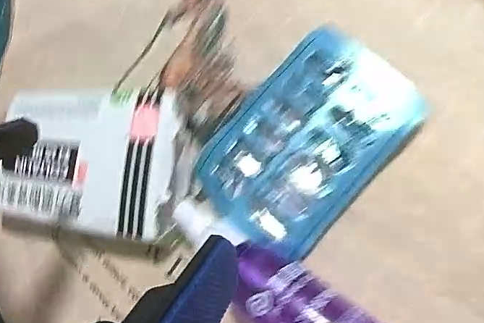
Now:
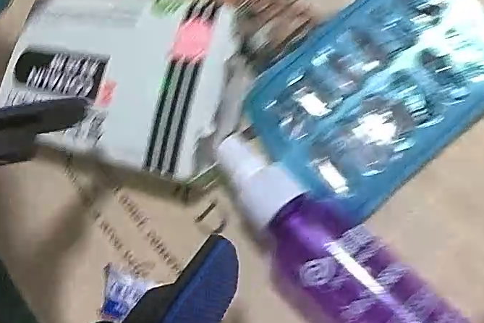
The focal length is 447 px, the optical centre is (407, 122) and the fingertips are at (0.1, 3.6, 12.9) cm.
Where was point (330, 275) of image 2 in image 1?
[270, 305]
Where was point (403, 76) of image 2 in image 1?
[318, 132]
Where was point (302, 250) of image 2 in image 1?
[248, 287]
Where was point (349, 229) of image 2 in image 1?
[284, 266]
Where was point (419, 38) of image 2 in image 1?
[329, 97]
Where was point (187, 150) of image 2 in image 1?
[150, 215]
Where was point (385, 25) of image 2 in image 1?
[301, 89]
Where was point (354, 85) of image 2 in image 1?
[281, 144]
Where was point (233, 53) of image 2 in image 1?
[179, 130]
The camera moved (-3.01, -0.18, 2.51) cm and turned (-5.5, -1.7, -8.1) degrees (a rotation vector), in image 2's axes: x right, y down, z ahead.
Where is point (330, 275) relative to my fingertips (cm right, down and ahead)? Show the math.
In image 1: (270, 305)
Lens distortion: too large to triangulate
Estimated depth ≈ 13.0 cm
Right of the camera ≈ -2.4 cm
Down from the camera ≈ 4.7 cm
Offset = (right, down, depth) - fingertips = (-2.4, 4.7, 13.0) - (0.1, 3.6, 12.9) = (-2.5, 1.1, 0.1) cm
Would closing now pinch that exact spot? maybe
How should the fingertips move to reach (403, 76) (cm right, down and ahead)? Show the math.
In image 1: (318, 132)
Lens distortion: small
Corrected for the turn = (318, 132) rotated by (5.5, 1.7, 8.1) degrees = (334, 78)
Shift in x = 334 - 403 = -69 px
Pixels from centre = 334 - 407 = -73 px
Depth = (focal length · move right - pixels from centre · move ahead) / shift = (447 · (-3.01) - (-73) · 2.51) / (-69) = (-1345.47 - (-183.23)) / (-69) = -1162.24 / (-69) = 16.8 cm
Right of the camera = (x - centre x) · depth / focal length = (403 - 407) · 16.8 / 447 = -0.2 cm
Down from the camera = (y - centre y) · depth / focal length = (76 - 122) · 16.8 / 447 = -1.7 cm
Offset = (right, down, depth) - fingertips = (-0.2, -1.7, 16.8) - (0.1, 3.6, 12.9) = (-0.3, -5.3, 3.9) cm
Would closing now pinch that exact spot? no
